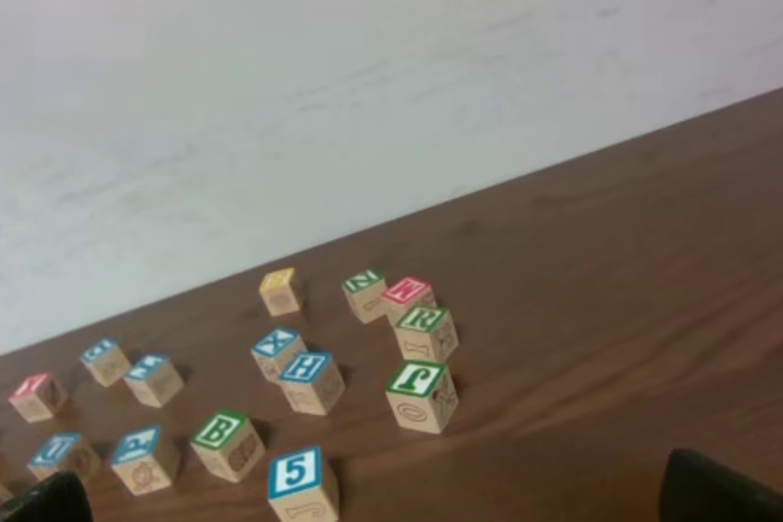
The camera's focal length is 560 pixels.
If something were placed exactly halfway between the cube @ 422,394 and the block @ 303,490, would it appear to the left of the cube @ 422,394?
yes

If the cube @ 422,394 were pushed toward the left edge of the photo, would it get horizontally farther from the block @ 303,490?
no

